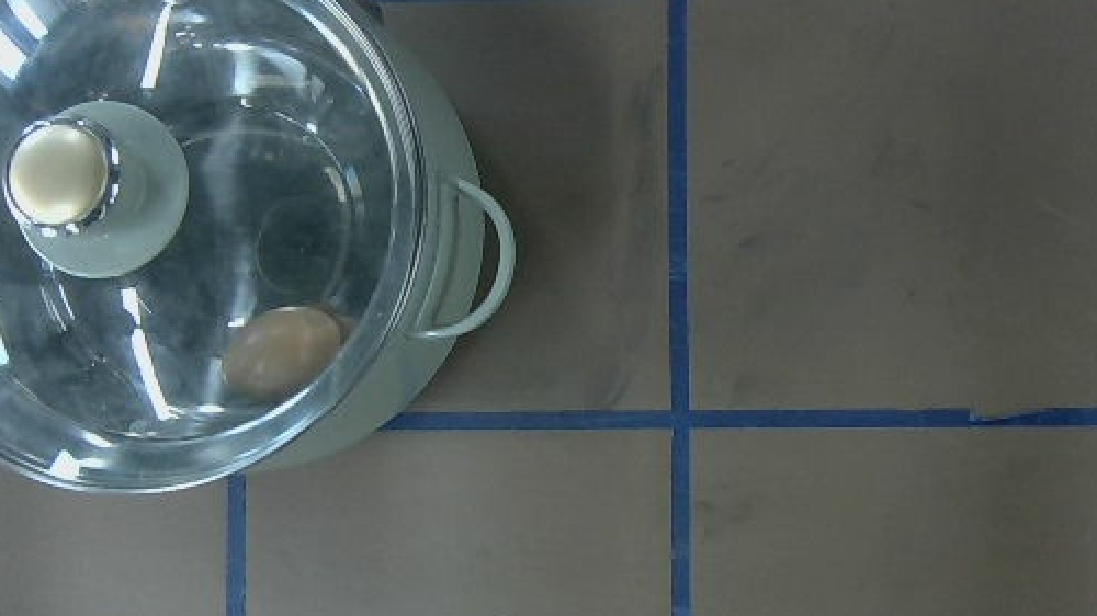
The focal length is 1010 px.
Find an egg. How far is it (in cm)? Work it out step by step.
Location: (281, 351)
Edges: (240, 391), (322, 309)
Size in pixels = √((322 - 240)² + (391 - 309)²) = 116 px
Physical size ≈ 5.3 cm
Distance = focal length · physical size / size in pixels = 1010 · 5.3 / 116 = 46.1 cm
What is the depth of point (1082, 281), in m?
0.537
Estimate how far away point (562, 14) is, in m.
0.553
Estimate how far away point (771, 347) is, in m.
0.544
